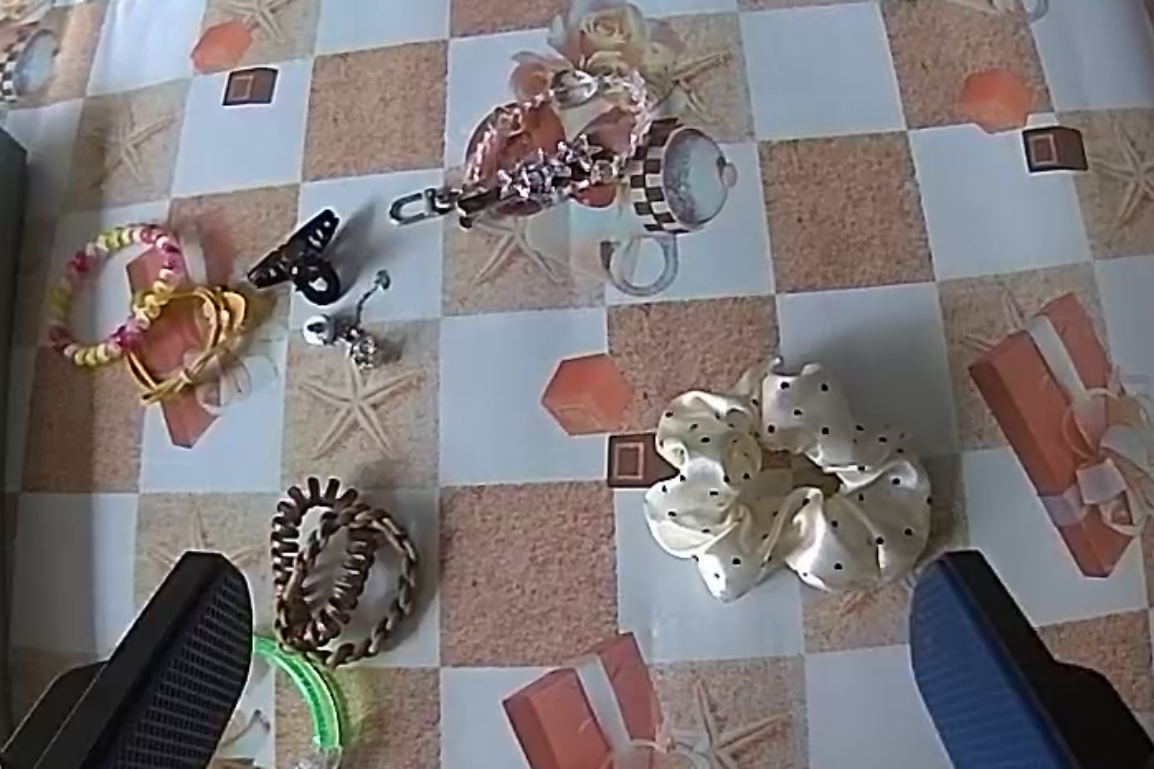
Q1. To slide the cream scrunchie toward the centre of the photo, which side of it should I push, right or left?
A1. Right

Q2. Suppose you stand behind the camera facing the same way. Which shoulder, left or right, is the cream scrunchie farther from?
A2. Left

